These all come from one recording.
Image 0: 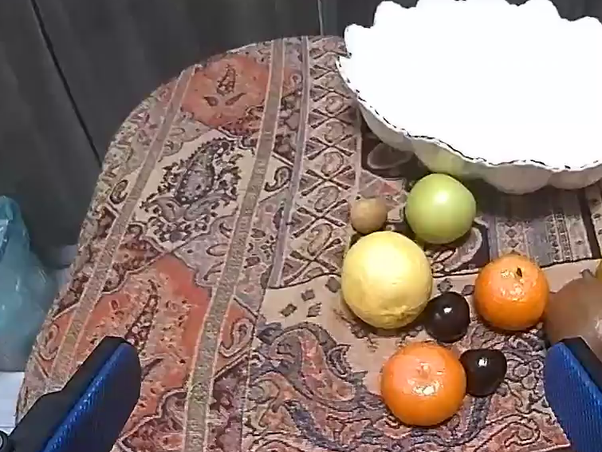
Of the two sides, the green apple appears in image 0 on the right.
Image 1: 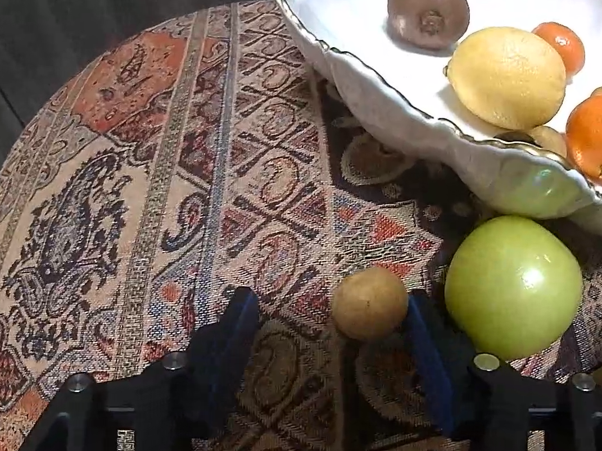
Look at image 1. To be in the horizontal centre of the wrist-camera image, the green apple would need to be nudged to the left.
